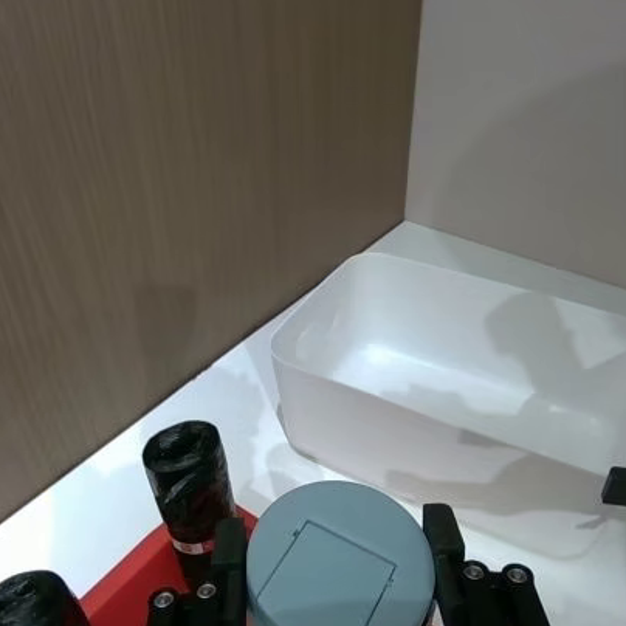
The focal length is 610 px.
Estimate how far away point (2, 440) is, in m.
0.488
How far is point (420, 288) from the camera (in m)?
0.622
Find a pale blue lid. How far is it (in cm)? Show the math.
Position in the image: (332, 569)
Endpoints: (247, 586), (433, 560)
Span in the image = sqrt((433 - 247)**2 + (586 - 560)**2) = 188 px
Actual span ~ 5.0 cm
Depth = focal length * actual span / span in the image = 610 * 5.0 / 188 = 16.2 cm
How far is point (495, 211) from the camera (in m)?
0.832
